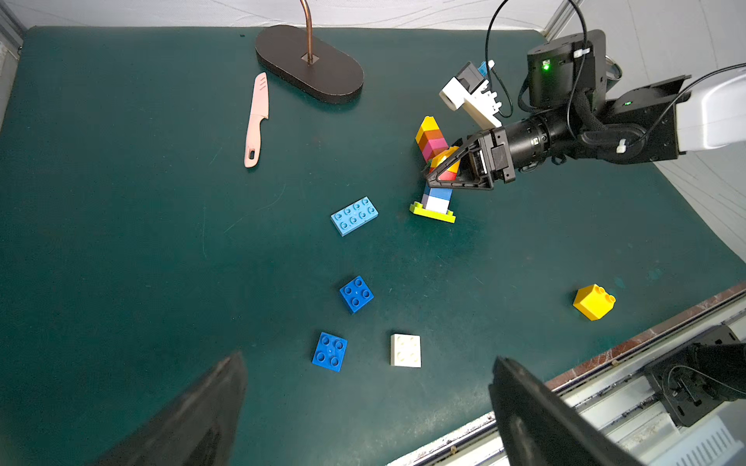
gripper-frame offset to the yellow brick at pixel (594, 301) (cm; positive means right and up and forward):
31.8, -16.6, 21.9
